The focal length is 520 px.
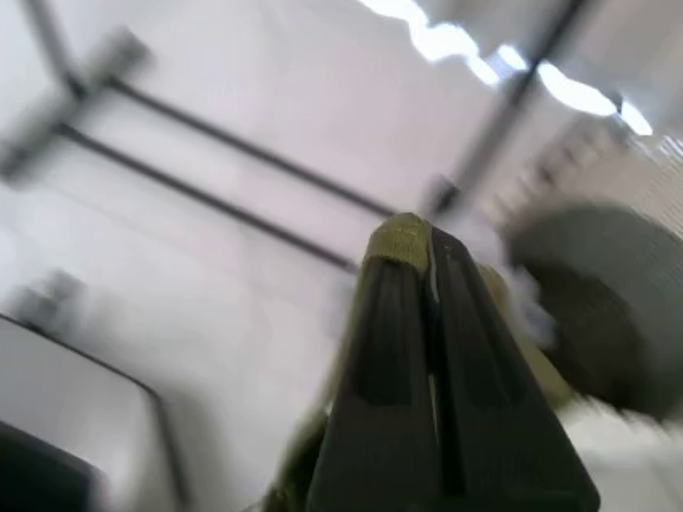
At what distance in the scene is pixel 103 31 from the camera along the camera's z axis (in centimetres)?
111.8

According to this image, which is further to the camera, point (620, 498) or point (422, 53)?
point (422, 53)

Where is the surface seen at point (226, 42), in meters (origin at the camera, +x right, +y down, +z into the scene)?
(-0.252, -0.471, 1.160)

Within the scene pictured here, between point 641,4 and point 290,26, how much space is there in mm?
770

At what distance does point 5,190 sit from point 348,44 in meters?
0.768

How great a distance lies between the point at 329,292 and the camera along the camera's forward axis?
92.3cm

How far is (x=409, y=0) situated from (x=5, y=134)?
924 millimetres

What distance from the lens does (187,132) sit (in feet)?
3.397

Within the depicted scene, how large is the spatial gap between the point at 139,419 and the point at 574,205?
619 mm

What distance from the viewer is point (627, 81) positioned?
1201mm

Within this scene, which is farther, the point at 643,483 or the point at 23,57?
the point at 23,57

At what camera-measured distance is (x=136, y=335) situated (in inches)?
33.11

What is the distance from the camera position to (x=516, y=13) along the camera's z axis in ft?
3.669

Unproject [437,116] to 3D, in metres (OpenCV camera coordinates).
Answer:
(0.217, -0.314, 1.162)

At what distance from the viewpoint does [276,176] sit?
1019 mm

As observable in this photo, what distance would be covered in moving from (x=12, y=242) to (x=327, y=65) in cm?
71.9

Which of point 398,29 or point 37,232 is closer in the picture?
point 37,232

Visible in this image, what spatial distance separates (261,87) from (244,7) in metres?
0.245

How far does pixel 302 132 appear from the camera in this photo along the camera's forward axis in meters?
1.080

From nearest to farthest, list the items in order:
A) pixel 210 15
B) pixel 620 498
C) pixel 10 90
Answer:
pixel 620 498 → pixel 10 90 → pixel 210 15

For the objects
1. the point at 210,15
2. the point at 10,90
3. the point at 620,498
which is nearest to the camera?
the point at 620,498

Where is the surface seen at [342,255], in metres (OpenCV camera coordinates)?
(0.003, -0.002, 0.960)

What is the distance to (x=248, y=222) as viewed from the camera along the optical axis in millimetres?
961
